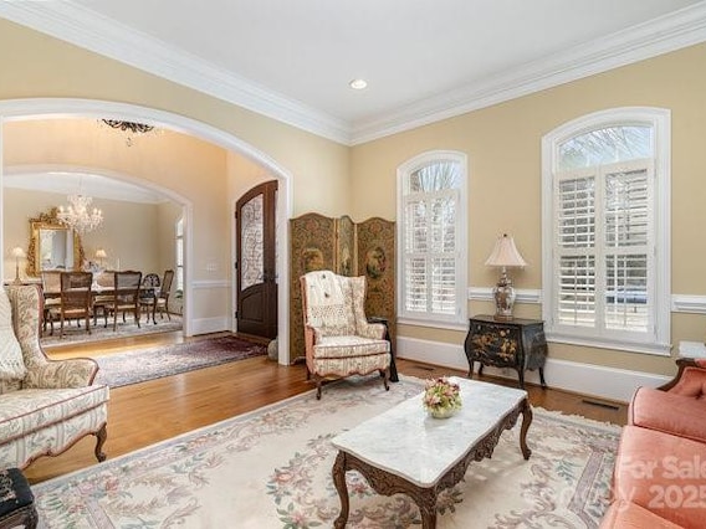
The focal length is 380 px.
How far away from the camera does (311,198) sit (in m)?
5.24

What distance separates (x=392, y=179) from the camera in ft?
17.4

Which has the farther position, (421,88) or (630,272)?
(421,88)

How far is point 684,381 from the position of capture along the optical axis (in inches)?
98.0

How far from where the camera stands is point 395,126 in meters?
5.23

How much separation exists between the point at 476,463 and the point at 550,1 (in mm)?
3466

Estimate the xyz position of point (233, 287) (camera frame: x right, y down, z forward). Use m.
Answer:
(-2.26, 0.44, 7.11)

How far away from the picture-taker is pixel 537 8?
10.1 ft

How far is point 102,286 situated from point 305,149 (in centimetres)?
620

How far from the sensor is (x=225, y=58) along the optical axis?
380 centimetres

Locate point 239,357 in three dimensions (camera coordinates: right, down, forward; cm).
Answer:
(-157, 128, 520)

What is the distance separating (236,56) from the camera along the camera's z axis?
3755mm

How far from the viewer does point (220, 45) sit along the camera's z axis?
355 centimetres

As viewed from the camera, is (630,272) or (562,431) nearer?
(562,431)

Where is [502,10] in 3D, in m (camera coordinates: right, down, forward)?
(1.21, -2.05, 3.10)

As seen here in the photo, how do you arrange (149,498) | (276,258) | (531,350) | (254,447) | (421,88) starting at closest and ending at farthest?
1. (149,498)
2. (254,447)
3. (531,350)
4. (421,88)
5. (276,258)

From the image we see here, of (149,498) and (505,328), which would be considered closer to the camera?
(149,498)

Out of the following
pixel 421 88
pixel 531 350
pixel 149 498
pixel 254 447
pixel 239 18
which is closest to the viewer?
pixel 149 498

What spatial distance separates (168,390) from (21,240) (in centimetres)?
726

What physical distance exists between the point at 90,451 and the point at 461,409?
256cm

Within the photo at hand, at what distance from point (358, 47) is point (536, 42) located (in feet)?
5.46

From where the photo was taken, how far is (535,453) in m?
2.59

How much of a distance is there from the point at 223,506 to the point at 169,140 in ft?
20.1
